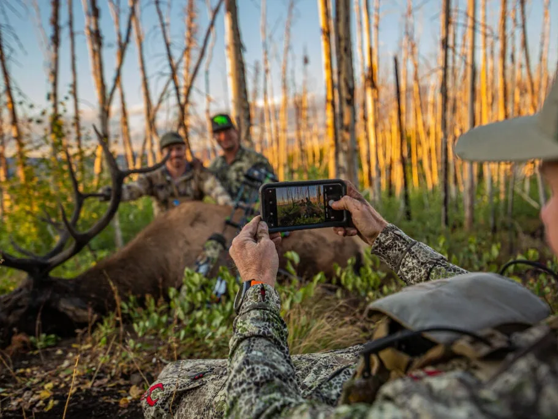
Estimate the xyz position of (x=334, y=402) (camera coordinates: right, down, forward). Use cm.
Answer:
(17, 58, 137)

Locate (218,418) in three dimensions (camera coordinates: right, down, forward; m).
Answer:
(-0.19, 0.67, 1.47)

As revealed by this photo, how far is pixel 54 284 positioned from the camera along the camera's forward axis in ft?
11.6

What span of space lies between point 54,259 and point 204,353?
4.54 feet

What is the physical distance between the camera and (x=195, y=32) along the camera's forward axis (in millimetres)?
16006

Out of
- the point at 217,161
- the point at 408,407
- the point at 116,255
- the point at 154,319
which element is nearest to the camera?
the point at 408,407

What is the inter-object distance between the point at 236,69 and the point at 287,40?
1115 centimetres

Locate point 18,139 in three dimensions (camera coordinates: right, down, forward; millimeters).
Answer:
(-3548, -952, 6342)

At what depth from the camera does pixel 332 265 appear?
4.47 metres

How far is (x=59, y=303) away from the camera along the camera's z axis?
3.50 meters

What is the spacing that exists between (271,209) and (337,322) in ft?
6.87

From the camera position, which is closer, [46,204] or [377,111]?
[46,204]

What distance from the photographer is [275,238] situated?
167 centimetres

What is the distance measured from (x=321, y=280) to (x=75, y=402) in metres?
2.14

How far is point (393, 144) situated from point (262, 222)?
1002 cm

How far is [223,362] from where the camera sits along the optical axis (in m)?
1.96

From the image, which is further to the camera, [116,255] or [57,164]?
[57,164]

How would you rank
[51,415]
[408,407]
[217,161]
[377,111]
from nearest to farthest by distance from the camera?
1. [408,407]
2. [51,415]
3. [217,161]
4. [377,111]

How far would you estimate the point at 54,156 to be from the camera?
5778 mm

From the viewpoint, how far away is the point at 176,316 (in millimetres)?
3224

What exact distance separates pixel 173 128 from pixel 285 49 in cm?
947

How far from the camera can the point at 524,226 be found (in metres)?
6.57

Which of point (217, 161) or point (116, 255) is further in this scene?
point (217, 161)
